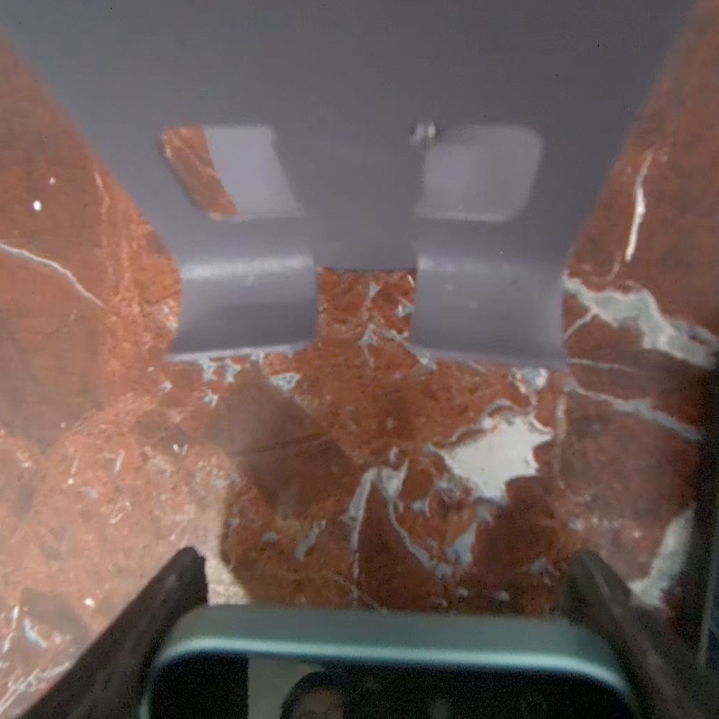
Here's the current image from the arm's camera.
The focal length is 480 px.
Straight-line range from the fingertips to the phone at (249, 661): 34 mm.
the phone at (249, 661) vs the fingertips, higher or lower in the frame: Lower.
